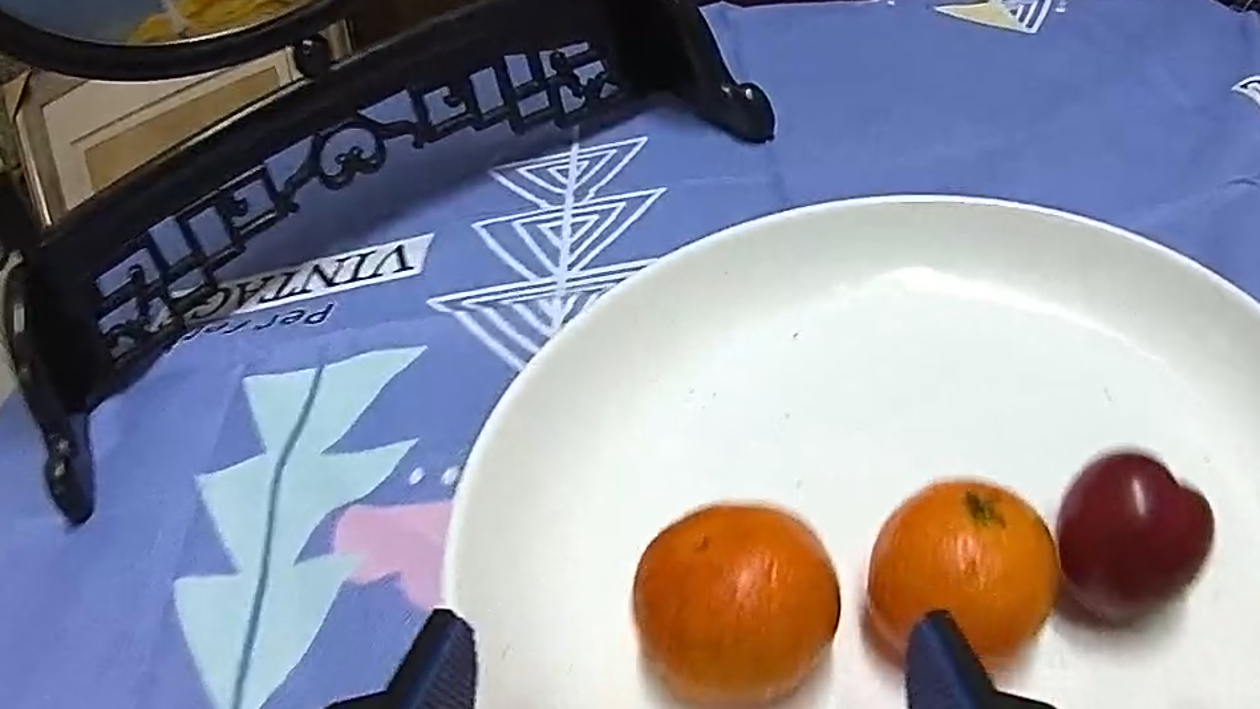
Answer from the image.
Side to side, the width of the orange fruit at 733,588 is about 4.4cm.
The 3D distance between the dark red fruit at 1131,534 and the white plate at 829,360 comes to 12.1cm.
